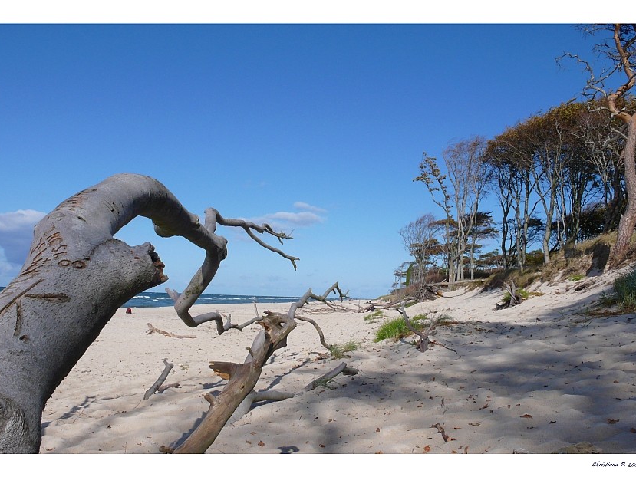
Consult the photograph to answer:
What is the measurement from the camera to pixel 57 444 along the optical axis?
3.37m

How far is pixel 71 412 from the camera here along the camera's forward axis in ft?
14.6

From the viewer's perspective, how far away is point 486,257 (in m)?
40.8

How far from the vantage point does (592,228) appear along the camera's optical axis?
29.2m

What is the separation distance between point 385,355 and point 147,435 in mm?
3239

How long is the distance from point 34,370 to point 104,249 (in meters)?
0.40

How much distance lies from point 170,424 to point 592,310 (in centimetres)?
644

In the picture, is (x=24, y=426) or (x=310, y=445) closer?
(x=24, y=426)

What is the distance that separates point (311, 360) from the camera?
6.20 meters

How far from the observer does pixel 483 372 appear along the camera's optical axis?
454 centimetres

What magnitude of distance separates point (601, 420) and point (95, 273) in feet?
10.7

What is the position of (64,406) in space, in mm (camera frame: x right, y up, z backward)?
(-2826, -1872, -4701)

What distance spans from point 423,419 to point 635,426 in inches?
52.6

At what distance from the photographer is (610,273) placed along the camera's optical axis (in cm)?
1059

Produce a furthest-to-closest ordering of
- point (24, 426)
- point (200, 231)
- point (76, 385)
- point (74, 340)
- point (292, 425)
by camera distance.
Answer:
point (76, 385) → point (292, 425) → point (200, 231) → point (74, 340) → point (24, 426)

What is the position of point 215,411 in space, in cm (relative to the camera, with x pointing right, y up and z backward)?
(-51, -87, -214)

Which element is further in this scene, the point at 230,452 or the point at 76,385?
the point at 76,385

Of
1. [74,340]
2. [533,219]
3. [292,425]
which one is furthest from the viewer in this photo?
[533,219]

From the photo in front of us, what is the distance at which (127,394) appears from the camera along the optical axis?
17.2 feet

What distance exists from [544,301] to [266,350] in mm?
9811

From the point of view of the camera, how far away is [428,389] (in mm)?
4170

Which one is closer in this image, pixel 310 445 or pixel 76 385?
pixel 310 445

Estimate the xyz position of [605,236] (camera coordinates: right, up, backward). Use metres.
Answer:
(9.21, 0.06, -14.21)
